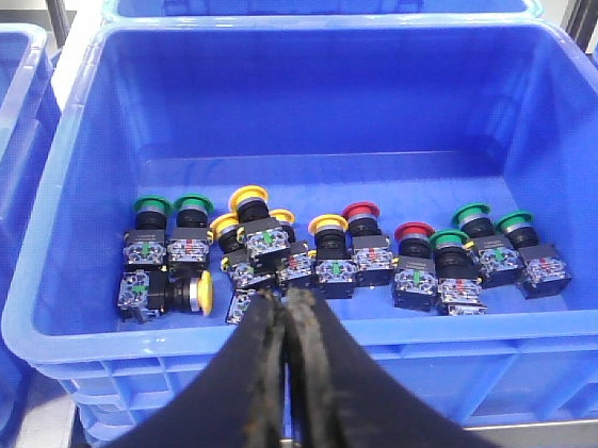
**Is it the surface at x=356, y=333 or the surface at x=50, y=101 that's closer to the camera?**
surface at x=356, y=333

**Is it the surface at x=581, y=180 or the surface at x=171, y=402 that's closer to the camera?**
surface at x=171, y=402

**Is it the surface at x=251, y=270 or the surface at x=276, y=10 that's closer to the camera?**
surface at x=251, y=270

